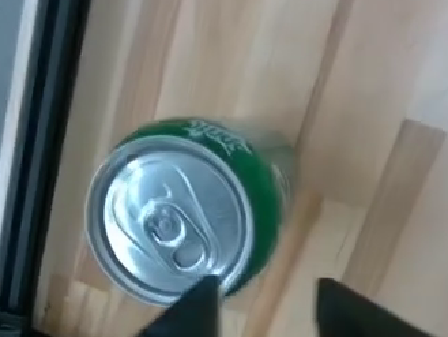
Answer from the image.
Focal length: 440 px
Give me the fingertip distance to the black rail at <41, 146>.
Approx. 19.9 centimetres.
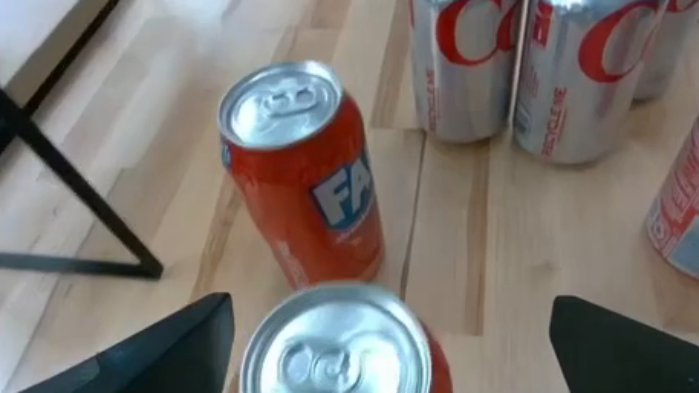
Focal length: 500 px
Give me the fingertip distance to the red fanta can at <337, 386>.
Approx. 3.7 centimetres.
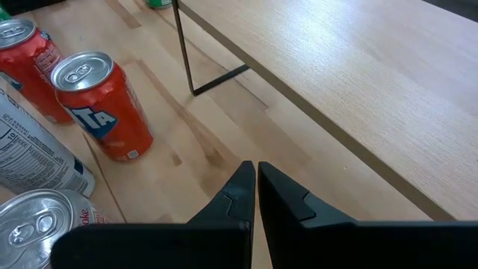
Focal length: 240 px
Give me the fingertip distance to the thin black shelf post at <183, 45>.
Approx. 23.8 centimetres.
